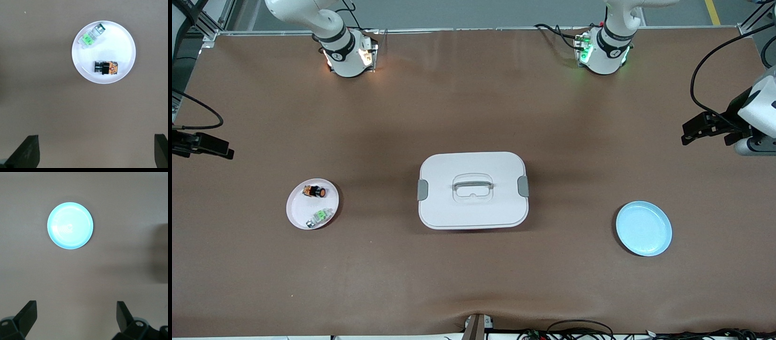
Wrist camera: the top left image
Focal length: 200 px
### How far is the white plate at (123, 40) from me, looking through this camera?
From the lens, the white plate at (123, 40) is about 574 mm away.

### how wide the white plate at (123, 40) is?
The estimated width of the white plate at (123, 40) is 189 mm.

